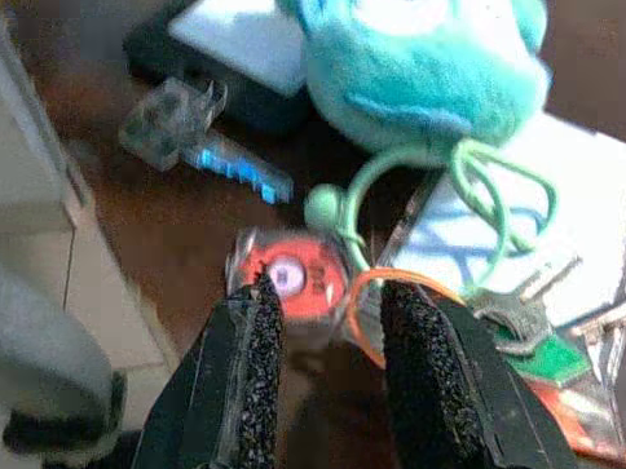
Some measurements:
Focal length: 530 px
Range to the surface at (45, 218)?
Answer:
approximately 858 mm
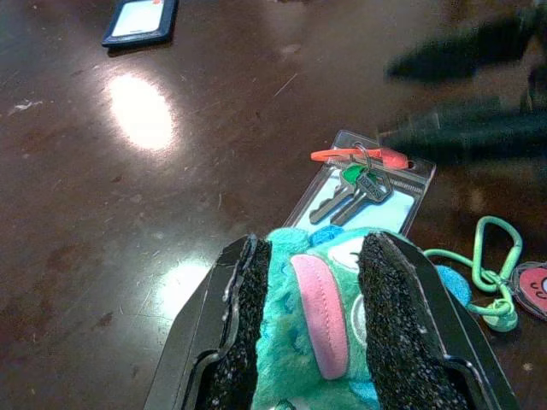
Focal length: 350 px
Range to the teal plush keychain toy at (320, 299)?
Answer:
approximately 123 mm
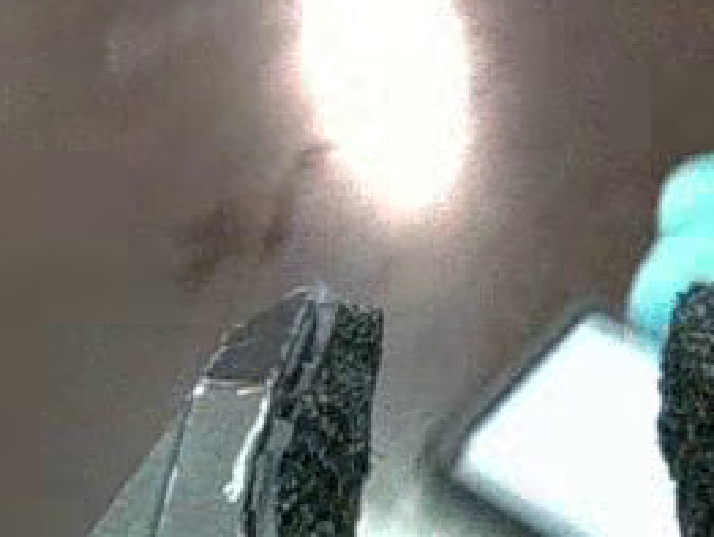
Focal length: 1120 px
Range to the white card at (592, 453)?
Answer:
approximately 232 mm
